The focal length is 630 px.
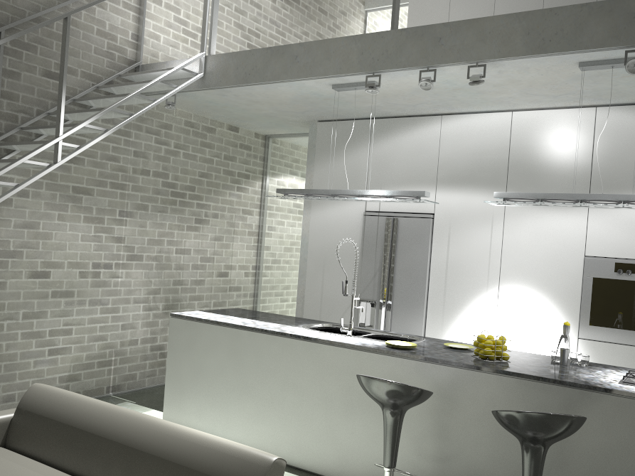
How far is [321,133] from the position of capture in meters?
6.86

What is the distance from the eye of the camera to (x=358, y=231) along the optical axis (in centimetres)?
655

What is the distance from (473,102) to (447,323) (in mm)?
2046

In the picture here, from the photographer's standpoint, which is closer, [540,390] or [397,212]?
[540,390]

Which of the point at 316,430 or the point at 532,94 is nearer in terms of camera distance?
the point at 316,430

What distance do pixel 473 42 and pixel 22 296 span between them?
164 inches

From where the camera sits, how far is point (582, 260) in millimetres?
5380

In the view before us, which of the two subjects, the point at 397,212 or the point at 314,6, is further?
the point at 314,6

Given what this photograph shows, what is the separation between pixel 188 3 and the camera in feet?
22.4

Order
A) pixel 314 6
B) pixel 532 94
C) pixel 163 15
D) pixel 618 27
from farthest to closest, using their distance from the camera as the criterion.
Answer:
pixel 314 6
pixel 163 15
pixel 532 94
pixel 618 27

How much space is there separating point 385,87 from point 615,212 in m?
2.16

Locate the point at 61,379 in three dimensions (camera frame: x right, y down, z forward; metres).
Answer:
(-2.35, 1.30, 5.72)

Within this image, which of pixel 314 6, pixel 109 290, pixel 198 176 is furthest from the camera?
pixel 314 6

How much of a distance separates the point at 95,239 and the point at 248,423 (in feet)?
7.91

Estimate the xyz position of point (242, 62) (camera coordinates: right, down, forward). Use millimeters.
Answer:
(-655, -1541, 5542)

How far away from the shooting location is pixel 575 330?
5379mm

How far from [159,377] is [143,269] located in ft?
3.99

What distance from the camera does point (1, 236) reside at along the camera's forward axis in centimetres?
517

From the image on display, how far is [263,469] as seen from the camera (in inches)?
106

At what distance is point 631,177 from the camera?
522cm

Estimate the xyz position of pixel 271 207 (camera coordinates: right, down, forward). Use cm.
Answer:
(-58, -39, 798)

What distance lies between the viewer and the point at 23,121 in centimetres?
529

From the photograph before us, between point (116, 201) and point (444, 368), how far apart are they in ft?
12.1
